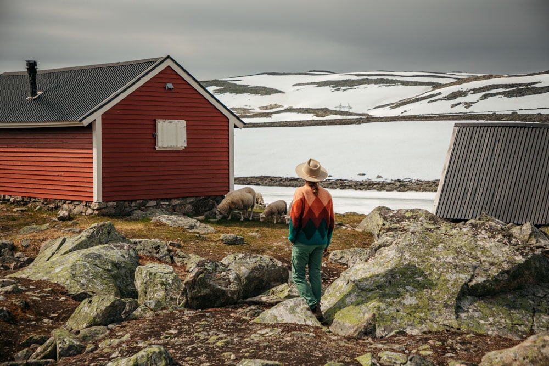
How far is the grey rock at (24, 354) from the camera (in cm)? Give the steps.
Edges: (15, 360), (32, 350)
Physical span ≈ 27.0 cm
Span in the image = √((32 - 15)² + (360 - 350)²) = 20 px
Focal length ≈ 550 px
Distance = focal length × physical span / span in the image = 550 × 27.0 / 20 = 742.5 cm
